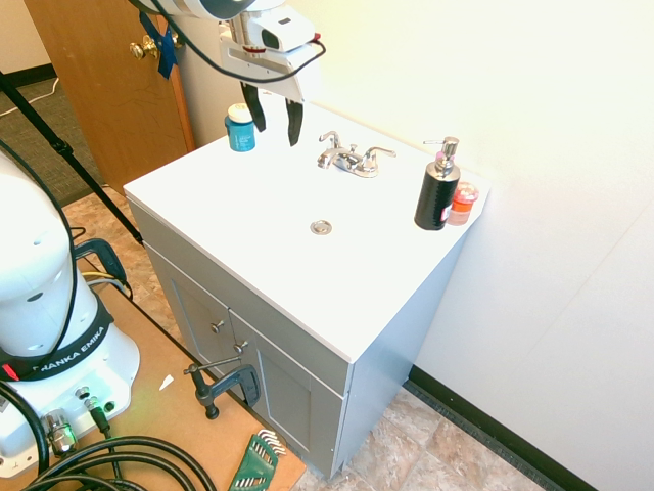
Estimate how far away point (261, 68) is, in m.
0.637
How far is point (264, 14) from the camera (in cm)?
56.6
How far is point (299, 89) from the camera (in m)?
0.601
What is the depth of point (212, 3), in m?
0.485
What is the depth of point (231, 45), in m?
0.657
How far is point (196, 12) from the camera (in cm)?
51.6
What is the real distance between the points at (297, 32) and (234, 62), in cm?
16.1
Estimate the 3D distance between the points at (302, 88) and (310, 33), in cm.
7.6
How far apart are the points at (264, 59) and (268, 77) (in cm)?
2.5
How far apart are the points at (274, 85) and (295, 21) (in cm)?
10.0
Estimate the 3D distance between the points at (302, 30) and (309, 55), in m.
0.034
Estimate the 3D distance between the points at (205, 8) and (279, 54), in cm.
12.0
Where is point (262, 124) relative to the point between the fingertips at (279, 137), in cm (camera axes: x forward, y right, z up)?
0.8, -3.3, 2.7
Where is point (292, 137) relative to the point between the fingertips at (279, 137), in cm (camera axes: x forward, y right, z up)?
-4.5, 2.8, -1.2
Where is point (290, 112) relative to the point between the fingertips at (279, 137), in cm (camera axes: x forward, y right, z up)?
-7.9, 2.8, 2.0
